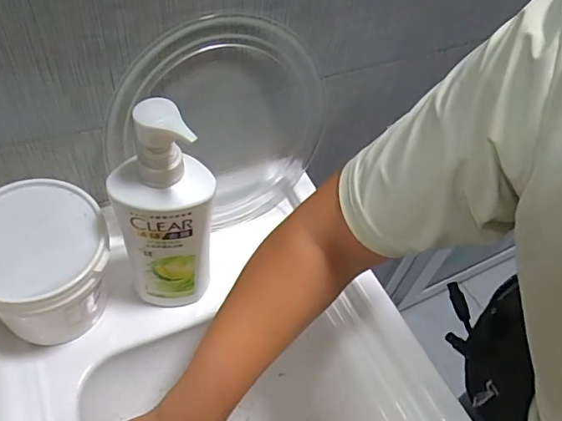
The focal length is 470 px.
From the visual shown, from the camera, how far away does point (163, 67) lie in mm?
439

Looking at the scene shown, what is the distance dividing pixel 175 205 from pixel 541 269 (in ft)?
0.821

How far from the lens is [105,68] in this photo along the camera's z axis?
0.417m

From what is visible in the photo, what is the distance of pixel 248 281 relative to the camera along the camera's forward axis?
0.377 meters

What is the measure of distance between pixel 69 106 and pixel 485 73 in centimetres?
35.5

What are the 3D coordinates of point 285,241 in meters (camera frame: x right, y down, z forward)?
(0.003, 0.024, 0.369)

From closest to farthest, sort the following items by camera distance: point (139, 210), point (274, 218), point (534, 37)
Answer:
point (534, 37) < point (139, 210) < point (274, 218)

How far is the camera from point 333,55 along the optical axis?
1.780ft

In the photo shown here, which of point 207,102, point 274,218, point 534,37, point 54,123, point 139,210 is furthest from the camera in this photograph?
point 274,218

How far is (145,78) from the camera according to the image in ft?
1.440

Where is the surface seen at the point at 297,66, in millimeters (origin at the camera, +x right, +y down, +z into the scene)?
(17, -160, 529)

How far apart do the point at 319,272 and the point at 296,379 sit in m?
0.231

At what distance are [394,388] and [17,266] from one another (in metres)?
0.378

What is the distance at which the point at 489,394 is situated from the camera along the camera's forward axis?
0.431 meters

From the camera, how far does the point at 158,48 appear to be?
1.398ft

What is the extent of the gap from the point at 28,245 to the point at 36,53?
163mm

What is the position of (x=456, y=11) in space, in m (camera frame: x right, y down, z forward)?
(0.208, -0.238, 0.584)

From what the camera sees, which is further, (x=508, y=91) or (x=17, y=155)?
(x=17, y=155)

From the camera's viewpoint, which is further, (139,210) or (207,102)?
(207,102)

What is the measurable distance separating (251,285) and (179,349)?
0.644 feet

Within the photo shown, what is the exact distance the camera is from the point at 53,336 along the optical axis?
18.63 inches

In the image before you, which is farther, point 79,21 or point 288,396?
point 288,396

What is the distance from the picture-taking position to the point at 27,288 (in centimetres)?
37.8
